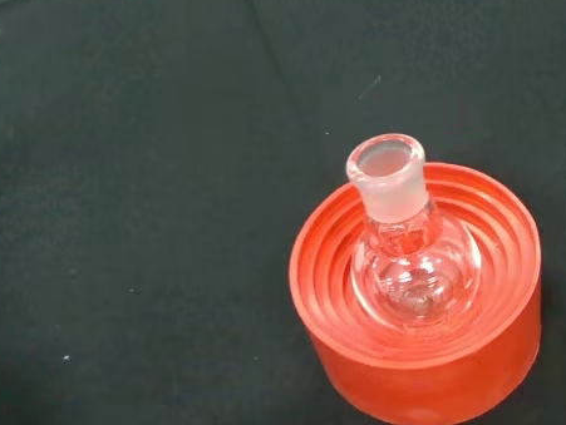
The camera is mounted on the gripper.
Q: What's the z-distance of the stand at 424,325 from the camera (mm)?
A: 280 millimeters.
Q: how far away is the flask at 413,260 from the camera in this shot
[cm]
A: 27.5 centimeters.
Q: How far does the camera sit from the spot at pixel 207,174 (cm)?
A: 40.3 centimeters.
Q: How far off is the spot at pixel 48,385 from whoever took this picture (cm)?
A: 34.9 centimeters.
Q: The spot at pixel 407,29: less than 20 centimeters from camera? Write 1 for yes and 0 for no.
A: 0
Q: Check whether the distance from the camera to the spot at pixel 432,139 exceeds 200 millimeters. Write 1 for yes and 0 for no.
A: 1
